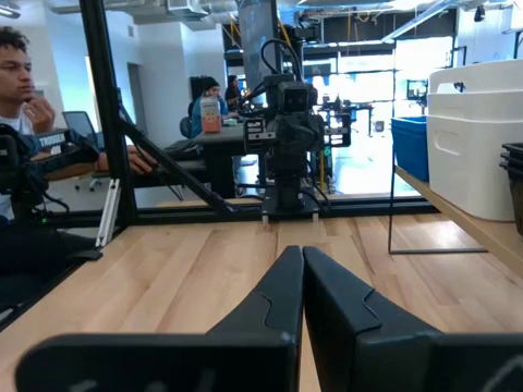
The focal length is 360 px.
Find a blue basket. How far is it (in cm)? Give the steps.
Pixel: (409, 129)
Opposite edges: (408, 118), (411, 175)
Size in pixels = √((411 − 408)² + (175 − 118)²) = 57 px
Real size ≈ 7.4 cm
Depth = focal length × real size / size in pixels = 360 × 7.4 / 57 = 46.7 cm
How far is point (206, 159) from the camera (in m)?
1.098
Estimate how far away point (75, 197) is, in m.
0.929
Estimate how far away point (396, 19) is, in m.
4.217
